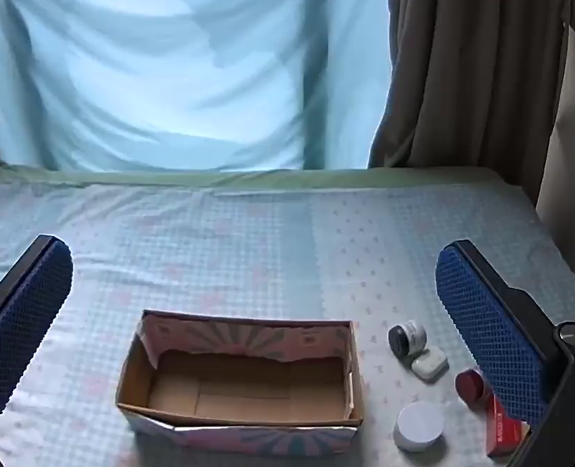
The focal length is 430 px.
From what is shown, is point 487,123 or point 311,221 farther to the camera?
point 487,123

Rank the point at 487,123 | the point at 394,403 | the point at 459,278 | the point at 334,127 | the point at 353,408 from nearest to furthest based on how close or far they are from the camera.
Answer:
the point at 459,278
the point at 353,408
the point at 394,403
the point at 487,123
the point at 334,127

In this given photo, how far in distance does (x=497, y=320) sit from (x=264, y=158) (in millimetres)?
1290

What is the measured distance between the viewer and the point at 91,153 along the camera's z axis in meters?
1.33

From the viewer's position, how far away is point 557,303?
2.346 ft

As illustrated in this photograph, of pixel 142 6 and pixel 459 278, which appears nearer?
pixel 459 278

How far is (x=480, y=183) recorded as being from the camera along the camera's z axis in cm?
102.8

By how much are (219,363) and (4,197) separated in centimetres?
76.2

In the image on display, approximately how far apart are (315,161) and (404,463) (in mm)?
986

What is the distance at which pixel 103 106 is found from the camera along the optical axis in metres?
1.22

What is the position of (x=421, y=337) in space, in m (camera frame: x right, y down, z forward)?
(0.214, 0.175, 0.666)

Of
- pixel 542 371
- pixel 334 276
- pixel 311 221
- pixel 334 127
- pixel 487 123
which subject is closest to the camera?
pixel 542 371

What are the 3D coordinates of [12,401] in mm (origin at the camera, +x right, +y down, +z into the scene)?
(-435, 314, 580)

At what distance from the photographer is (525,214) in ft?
3.06

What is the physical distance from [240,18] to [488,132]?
750 mm

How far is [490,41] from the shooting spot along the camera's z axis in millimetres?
886

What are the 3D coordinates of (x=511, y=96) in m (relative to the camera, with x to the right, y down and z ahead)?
(0.598, -0.324, 0.995)

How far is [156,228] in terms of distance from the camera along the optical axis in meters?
0.93

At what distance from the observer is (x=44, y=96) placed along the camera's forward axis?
119.0 centimetres

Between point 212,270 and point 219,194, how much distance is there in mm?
246

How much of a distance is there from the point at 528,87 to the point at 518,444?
859 mm

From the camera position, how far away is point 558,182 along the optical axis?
39.66 inches

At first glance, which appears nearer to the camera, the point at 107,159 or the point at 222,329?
the point at 222,329
